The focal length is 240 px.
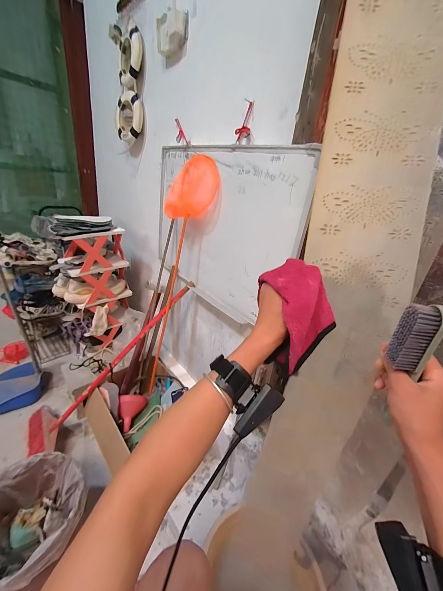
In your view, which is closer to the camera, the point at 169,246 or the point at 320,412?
the point at 320,412

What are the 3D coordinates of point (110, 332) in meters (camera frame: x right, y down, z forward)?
(-0.579, 0.190, 1.245)

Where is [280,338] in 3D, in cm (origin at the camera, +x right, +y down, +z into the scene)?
(7.8, 5.7, 31.3)

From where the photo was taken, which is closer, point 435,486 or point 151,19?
point 435,486

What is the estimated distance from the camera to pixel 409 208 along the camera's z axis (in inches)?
12.15

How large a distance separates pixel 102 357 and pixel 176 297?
0.615m

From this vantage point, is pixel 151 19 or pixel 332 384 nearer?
pixel 332 384

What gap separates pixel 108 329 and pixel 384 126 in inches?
50.37

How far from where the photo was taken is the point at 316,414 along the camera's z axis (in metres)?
0.793

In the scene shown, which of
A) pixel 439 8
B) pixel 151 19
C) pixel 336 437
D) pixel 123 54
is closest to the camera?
pixel 439 8

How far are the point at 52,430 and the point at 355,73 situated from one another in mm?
1344

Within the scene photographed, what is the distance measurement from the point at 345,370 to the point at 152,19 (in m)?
1.420

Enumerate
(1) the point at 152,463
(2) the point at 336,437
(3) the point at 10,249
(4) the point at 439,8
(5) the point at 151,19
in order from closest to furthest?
(1) the point at 152,463, (4) the point at 439,8, (2) the point at 336,437, (5) the point at 151,19, (3) the point at 10,249

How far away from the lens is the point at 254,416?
0.963ft

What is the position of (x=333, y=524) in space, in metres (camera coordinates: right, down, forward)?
(0.322, 0.659, 0.690)

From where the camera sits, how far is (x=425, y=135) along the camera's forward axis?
0.300 meters

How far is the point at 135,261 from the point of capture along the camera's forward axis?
4.592 ft

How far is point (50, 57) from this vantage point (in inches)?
74.14

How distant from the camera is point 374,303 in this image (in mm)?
324

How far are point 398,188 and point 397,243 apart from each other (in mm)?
72

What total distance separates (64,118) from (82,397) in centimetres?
238.3

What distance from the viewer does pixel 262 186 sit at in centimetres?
63.4

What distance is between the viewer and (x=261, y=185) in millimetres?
635
